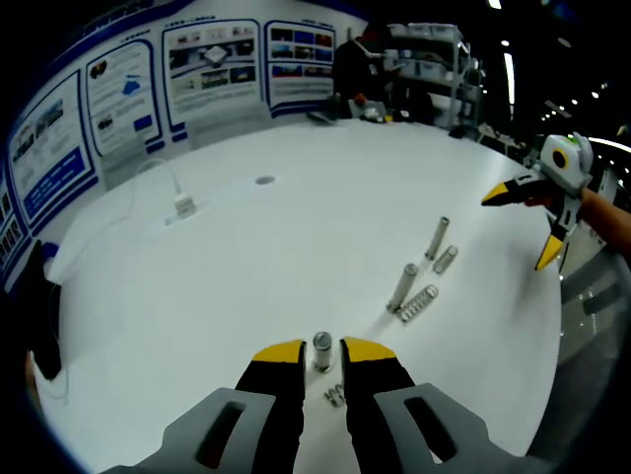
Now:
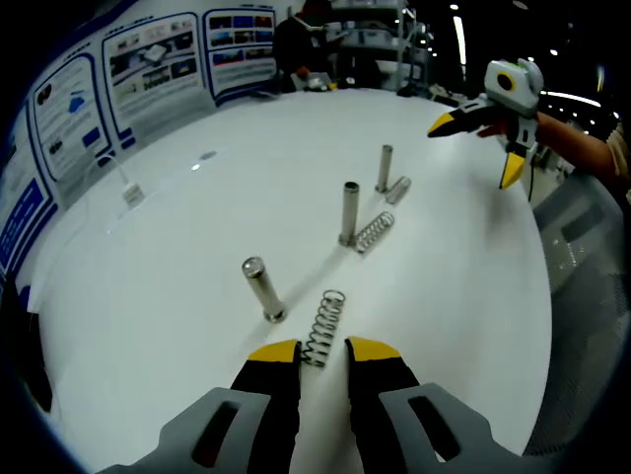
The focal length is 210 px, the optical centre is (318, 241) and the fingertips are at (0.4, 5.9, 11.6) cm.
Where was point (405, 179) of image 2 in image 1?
[453, 248]
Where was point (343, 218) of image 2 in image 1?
[396, 291]
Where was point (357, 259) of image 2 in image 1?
[400, 326]
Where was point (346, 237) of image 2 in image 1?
[394, 305]
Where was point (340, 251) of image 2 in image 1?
[386, 317]
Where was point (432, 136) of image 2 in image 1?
[484, 205]
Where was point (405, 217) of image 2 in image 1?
[448, 289]
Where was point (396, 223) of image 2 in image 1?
[439, 295]
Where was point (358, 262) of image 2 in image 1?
[400, 328]
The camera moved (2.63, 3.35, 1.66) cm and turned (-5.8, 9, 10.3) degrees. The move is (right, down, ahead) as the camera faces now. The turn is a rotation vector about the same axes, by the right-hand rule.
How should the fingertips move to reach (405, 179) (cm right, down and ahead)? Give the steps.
Same point in image 1: (453, 248)
Lens distortion: too large to triangulate
Estimated depth ≈ 24.1 cm
Right of the camera ≈ 11.1 cm
Down from the camera ≈ -7.9 cm
Offset = (right, down, depth) - fingertips = (11.1, -7.9, 24.1) - (0.4, 5.9, 11.6) = (10.7, -13.8, 12.5) cm
Between the fingers? no
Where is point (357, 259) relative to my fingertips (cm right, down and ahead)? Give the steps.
Same point in image 1: (400, 326)
Lens distortion: too large to triangulate
Estimated depth ≈ 17.3 cm
Right of the camera = (x - centre x) · depth / focal length = (357 - 318) · 17.3 / 210 = 3.2 cm
Down from the camera = (y - centre y) · depth / focal length = (259 - 241) · 17.3 / 210 = 1.5 cm
Offset = (right, down, depth) - fingertips = (3.2, 1.5, 17.3) - (0.4, 5.9, 11.6) = (2.8, -4.4, 5.7) cm
Between the fingers? no
